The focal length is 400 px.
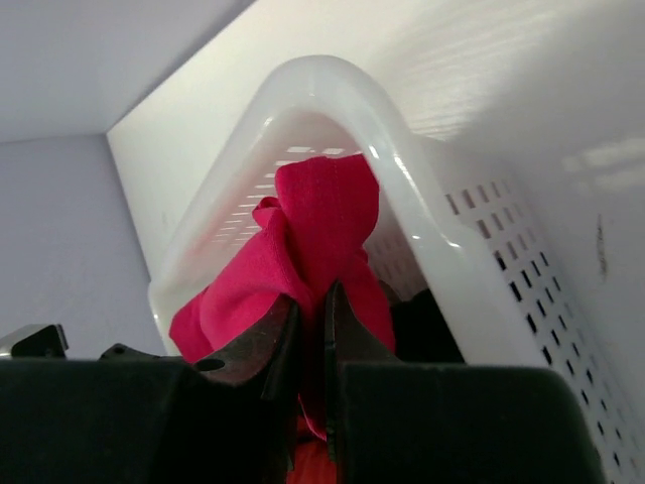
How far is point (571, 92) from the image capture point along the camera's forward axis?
0.145 metres

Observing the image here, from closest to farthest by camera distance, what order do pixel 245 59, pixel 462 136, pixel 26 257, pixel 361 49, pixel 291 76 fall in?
pixel 291 76
pixel 462 136
pixel 361 49
pixel 245 59
pixel 26 257

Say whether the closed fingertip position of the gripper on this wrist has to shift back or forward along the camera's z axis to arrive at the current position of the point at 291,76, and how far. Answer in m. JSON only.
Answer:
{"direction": "back", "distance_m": 0.036}

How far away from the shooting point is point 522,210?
6.34 inches

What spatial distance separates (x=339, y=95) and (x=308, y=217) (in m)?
0.043

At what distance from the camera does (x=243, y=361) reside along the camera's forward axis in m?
0.075

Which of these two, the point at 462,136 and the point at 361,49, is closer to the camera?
the point at 462,136

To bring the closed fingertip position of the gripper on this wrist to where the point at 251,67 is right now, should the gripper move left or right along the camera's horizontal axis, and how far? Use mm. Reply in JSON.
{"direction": "left", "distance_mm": 57}

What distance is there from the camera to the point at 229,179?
0.149m

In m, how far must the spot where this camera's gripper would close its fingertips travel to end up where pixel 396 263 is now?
0.104

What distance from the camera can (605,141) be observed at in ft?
0.464

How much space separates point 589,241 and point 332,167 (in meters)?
0.107

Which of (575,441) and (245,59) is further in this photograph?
(245,59)

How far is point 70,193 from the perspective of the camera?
77.8 centimetres

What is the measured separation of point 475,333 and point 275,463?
52 mm

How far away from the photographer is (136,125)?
611mm

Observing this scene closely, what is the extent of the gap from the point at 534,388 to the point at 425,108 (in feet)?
0.606

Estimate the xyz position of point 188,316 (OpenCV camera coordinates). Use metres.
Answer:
(-0.100, 0.054, 0.278)

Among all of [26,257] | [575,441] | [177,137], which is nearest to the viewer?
[575,441]

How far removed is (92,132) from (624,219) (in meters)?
0.860

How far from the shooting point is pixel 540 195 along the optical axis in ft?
0.541

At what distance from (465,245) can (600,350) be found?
117mm

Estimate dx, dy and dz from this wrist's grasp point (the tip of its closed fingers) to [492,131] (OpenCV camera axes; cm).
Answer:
(7.6, -6.6, 2.4)

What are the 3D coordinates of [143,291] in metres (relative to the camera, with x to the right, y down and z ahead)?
(-0.412, 0.114, 0.868)

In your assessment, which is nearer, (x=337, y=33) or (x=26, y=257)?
(x=337, y=33)

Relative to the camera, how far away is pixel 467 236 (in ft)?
0.297

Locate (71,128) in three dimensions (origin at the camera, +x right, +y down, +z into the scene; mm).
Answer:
(-456, -196, 688)
